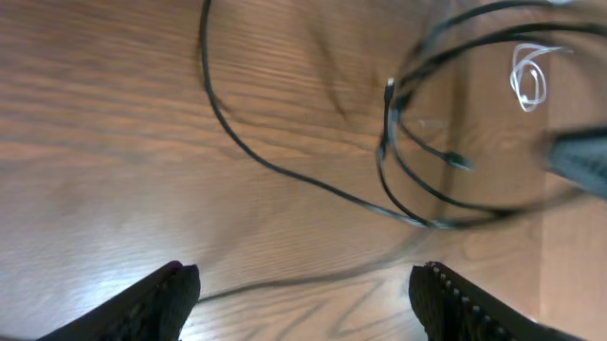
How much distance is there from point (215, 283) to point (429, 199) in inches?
13.85

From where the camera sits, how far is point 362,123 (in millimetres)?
397

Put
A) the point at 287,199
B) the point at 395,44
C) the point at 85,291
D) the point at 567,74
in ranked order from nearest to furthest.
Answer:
the point at 85,291, the point at 287,199, the point at 395,44, the point at 567,74

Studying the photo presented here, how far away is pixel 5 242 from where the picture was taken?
209 millimetres

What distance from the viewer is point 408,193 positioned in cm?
46.2

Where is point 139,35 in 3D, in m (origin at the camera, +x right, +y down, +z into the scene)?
(-0.134, -0.110, 0.247)

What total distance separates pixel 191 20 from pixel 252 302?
0.917ft

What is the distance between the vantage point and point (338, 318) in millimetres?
394

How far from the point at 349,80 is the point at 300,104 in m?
0.081

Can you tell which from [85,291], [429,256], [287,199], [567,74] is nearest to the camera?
[85,291]

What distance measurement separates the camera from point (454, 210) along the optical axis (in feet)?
1.777

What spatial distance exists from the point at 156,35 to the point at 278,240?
8.89 inches

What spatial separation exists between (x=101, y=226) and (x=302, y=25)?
0.900ft

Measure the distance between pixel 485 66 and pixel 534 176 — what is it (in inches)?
13.91

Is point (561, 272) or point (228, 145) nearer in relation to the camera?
point (228, 145)

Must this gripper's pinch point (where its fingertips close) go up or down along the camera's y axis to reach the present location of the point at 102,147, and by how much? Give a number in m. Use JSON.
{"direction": "up", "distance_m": 0.052}

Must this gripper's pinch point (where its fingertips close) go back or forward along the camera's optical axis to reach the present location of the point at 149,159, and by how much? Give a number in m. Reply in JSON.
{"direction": "forward", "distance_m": 0.162}

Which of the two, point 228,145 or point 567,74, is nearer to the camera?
point 228,145

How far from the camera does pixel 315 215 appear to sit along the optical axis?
36.2 centimetres

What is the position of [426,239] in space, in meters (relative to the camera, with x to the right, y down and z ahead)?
(0.194, 0.110, 0.495)

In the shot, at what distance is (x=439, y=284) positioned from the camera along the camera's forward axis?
0.275 ft

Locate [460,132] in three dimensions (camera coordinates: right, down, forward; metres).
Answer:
(0.270, -0.068, 0.536)

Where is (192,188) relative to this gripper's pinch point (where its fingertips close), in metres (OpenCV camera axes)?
(-0.102, -0.018, 0.184)

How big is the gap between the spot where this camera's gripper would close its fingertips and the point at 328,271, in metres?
0.300

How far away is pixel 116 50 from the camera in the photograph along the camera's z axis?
23.8 centimetres

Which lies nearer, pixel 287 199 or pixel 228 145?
pixel 228 145

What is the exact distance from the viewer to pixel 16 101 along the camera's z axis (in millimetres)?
208
